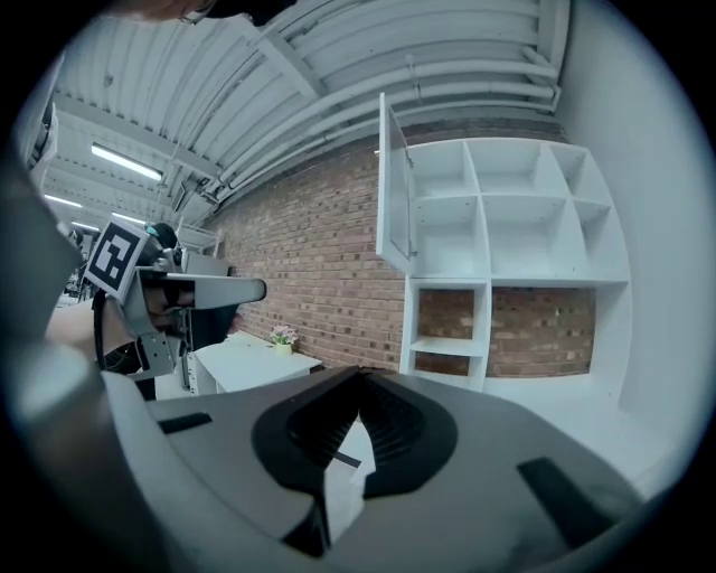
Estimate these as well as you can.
Between the spot at pixel (307,143) and the spot at pixel (233,229), how far is it? (in feet) About 5 ft
The door at (392,191): less than 3 ft from camera? Yes
Give me the range from the camera to the spot at pixel (309,161). (in feet) About 5 ft
Which is at less depth: the spot at pixel (449,153) or the spot at pixel (233,229)? The spot at pixel (449,153)
Estimate the real-world distance between the spot at pixel (449,153) and the door at (392,191). (in feet) About 2 ft
Estimate the camera's range to the spot at pixel (345,130). (in feet) About 4 ft
quick q: the spot at pixel (307,143) under 2 ft from the cam? No
How far does the spot at pixel (338,174) lie from the point of view of this shot? (in feet) About 4 ft
